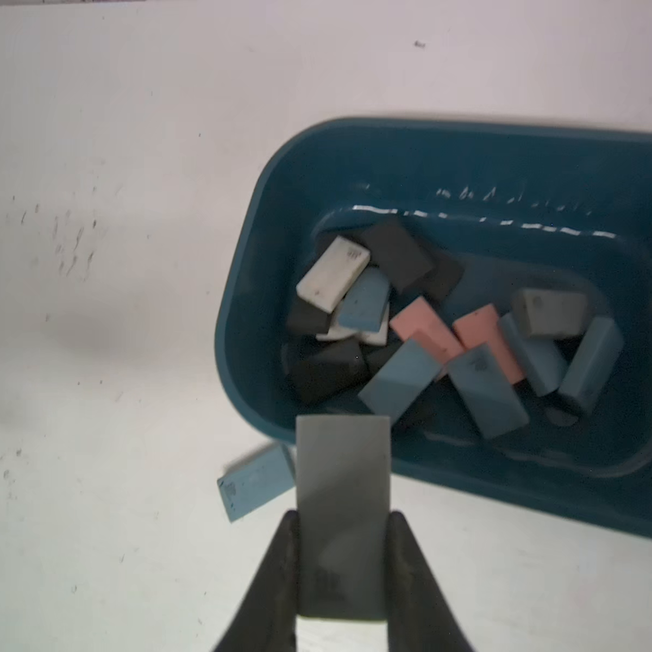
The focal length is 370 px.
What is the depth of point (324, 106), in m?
0.291
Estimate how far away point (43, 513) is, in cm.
24.4
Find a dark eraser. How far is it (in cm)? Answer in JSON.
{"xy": [402, 259], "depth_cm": 22.1}
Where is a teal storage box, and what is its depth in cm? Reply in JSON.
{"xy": [641, 220], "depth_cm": 20.2}
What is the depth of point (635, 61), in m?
0.255
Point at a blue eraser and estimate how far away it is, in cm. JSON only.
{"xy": [598, 351], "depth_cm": 18.9}
